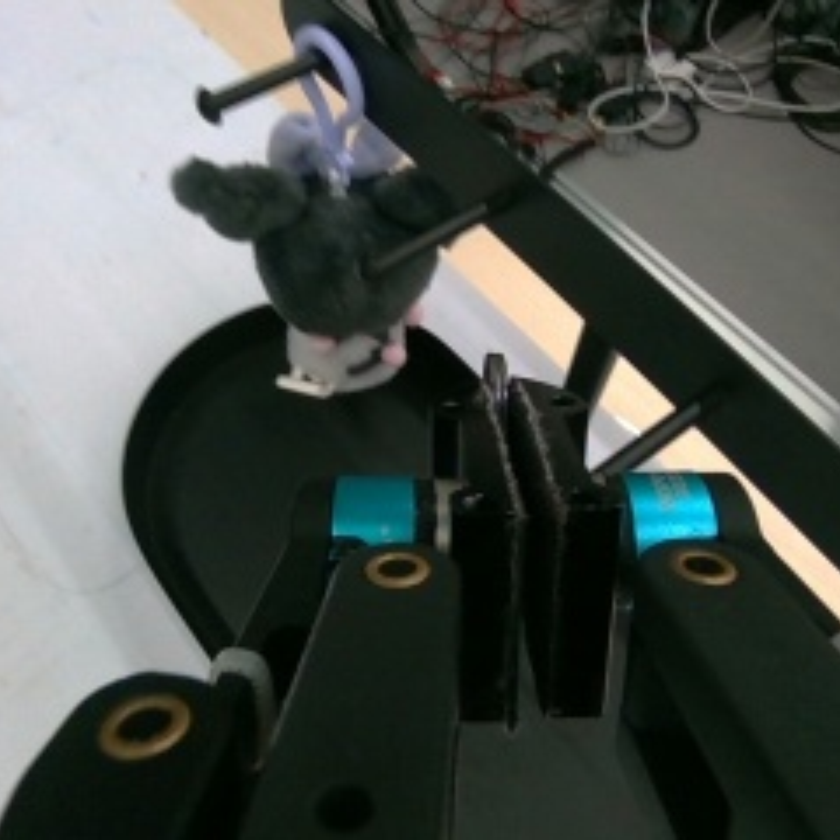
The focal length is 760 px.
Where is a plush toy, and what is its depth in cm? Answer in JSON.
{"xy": [316, 222], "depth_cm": 24.2}
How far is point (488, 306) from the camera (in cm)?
38.5
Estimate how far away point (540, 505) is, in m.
0.086
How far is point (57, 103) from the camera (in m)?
0.442
